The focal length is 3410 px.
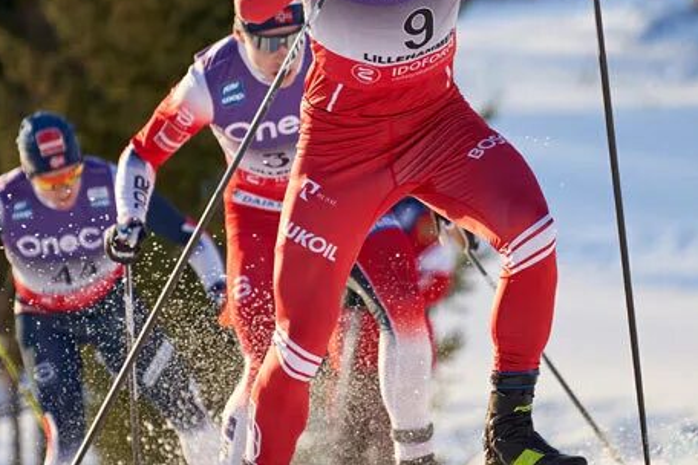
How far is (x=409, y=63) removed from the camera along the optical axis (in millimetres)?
11285

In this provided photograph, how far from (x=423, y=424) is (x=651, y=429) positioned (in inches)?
393

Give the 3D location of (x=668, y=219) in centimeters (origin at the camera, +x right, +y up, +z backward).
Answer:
(478, 19, -5100)

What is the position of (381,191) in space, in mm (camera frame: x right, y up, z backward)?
(109, 134, -11281)

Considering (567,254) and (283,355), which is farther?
(567,254)

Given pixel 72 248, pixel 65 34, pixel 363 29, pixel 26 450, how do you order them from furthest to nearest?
pixel 26 450
pixel 65 34
pixel 72 248
pixel 363 29

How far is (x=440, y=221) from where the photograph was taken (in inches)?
585

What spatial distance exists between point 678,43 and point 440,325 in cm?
4576

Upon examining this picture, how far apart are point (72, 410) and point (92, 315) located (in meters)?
0.61

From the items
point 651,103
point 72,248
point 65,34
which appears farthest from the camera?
point 651,103

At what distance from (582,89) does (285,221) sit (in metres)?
59.2

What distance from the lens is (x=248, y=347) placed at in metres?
14.4

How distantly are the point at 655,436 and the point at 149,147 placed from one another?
6755mm

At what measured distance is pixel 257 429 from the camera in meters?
11.5

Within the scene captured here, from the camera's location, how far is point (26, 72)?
1251 inches

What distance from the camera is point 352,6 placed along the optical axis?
11211 mm

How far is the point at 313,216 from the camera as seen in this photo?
11129 mm

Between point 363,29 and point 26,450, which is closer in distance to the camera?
point 363,29

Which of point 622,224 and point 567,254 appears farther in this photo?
point 567,254

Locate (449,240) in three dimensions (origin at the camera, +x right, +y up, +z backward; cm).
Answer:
(48, -4, -1636)

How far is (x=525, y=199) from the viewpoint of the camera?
11.1m

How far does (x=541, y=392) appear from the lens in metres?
33.3

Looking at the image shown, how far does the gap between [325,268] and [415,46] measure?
2.66ft
